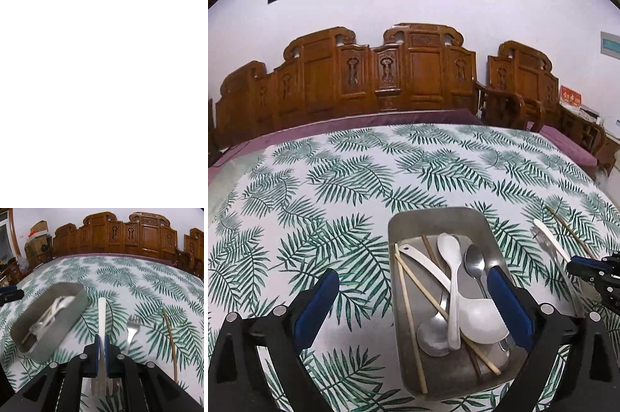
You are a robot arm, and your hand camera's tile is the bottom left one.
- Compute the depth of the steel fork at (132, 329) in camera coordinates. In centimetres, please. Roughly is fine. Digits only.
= 19
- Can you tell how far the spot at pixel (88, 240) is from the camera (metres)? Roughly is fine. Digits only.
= 1.17
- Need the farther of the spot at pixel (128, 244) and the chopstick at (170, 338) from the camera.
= spot at pixel (128, 244)
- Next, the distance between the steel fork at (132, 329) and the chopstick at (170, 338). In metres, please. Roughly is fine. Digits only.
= 0.09
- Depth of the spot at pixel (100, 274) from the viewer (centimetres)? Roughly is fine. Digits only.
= 39
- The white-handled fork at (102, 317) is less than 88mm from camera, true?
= No.
